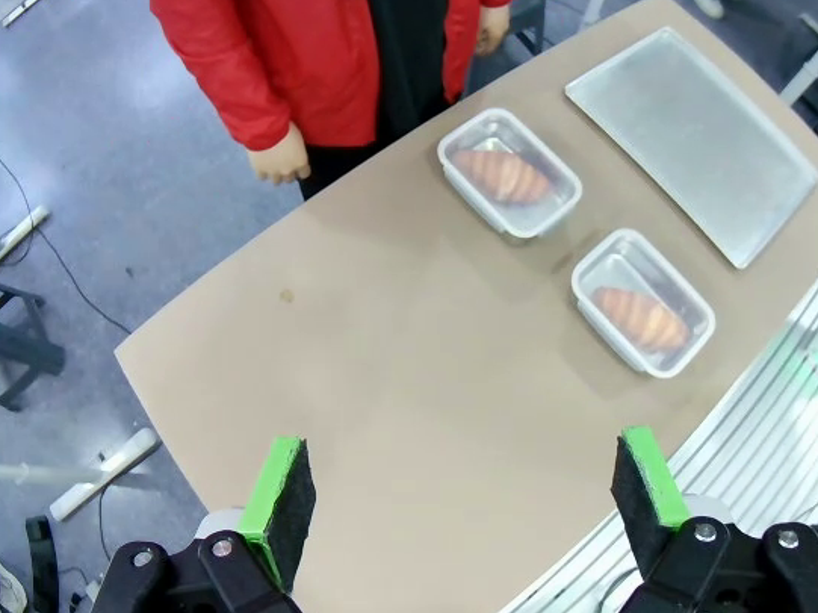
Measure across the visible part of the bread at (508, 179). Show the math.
Physical span ≈ 13.3 cm
Opposite edges: (464, 150), (540, 200)
Apparent span = √((540 − 464)² + (200 − 150)²) = 91 px
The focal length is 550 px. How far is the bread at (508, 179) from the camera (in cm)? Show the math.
Depth = focal length × physical span ÷ apparent span = 550 × 13.3 ÷ 91 = 80.4 cm
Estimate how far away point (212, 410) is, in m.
0.66
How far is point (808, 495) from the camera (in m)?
0.82
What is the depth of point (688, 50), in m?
0.92
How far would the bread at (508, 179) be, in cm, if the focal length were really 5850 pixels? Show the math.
Depth = focal length × physical span ÷ apparent span = 5850 × 13.3 ÷ 91 = 855.0 cm
